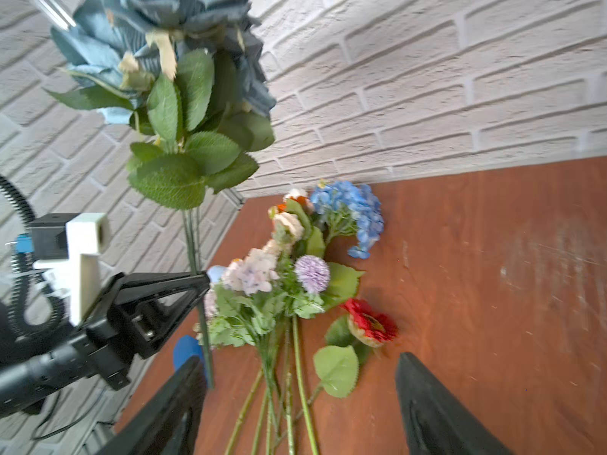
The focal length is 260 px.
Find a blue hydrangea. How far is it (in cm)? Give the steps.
Location: (348, 206)
Edge pixels: (335, 182), (369, 249)
Span in pixels = √((369 - 335)² + (249 - 182)²) = 75 px
Physical span ≈ 14.7 cm
Depth = focal length × physical span / span in pixels = 260 × 14.7 / 75 = 51.0 cm
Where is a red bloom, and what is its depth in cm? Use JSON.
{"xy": [373, 327], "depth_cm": 37.4}
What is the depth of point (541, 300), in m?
0.331
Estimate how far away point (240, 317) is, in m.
0.470
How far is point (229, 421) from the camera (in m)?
0.470
